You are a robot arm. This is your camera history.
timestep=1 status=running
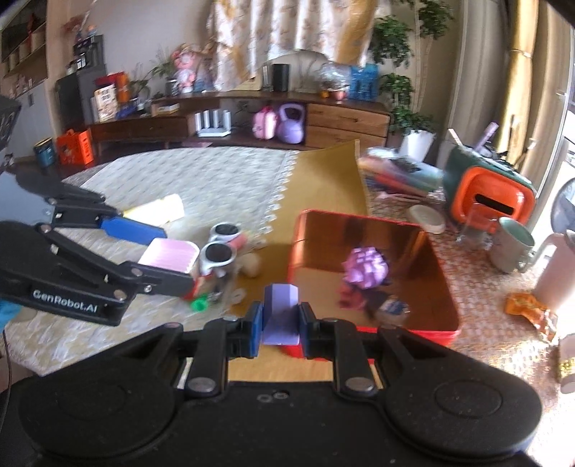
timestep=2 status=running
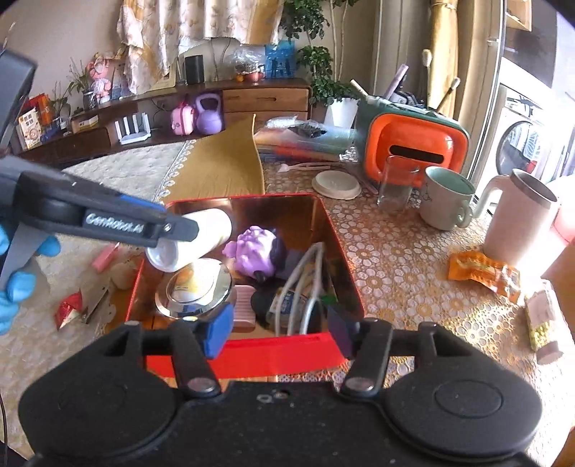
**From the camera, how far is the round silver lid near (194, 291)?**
About 0.226 m from the camera.

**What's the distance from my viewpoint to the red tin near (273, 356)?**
0.179 m.

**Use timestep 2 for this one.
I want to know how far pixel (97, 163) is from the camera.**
It's 0.542 m away.

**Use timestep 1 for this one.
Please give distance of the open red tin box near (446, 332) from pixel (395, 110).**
1.581 m

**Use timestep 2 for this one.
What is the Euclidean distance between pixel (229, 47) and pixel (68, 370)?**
1.961 m or so.

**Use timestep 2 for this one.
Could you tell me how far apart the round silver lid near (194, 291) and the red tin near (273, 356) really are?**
It comes to 0.093 m.

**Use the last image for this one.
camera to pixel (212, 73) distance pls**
Somewhere near 1.542 m.

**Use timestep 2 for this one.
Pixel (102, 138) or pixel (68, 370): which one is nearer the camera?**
Closer: pixel (68, 370)

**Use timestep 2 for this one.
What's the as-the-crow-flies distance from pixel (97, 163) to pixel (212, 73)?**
Roughly 1.410 m in a straight line.

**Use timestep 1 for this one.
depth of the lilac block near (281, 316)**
Approximately 0.136 m.

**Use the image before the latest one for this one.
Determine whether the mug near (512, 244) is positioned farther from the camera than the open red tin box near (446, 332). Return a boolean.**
True

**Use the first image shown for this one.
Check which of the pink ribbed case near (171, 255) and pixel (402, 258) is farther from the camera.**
pixel (402, 258)

